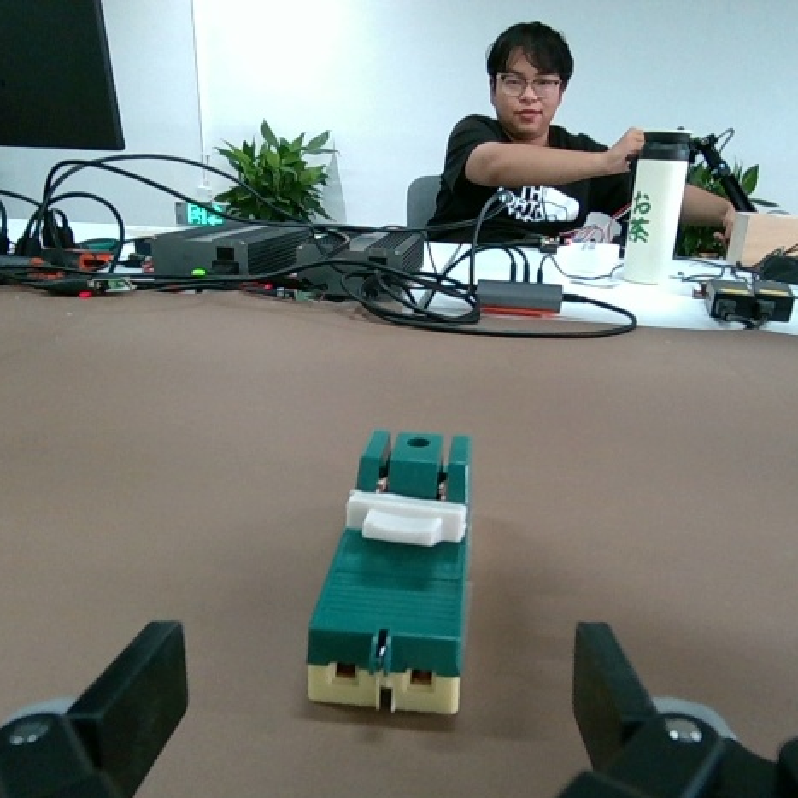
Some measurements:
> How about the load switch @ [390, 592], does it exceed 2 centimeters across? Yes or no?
Yes.
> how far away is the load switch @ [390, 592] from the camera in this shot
It's roughly 7.9 inches from the lens.
